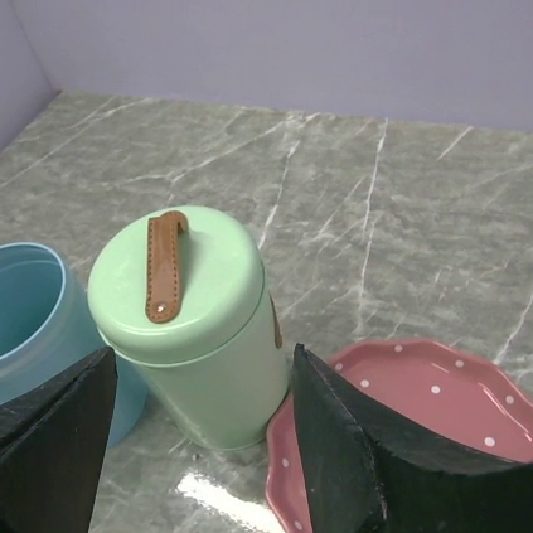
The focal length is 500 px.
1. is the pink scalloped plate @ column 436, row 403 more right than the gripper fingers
yes
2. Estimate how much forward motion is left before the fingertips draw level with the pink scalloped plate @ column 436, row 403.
roughly 9.6cm
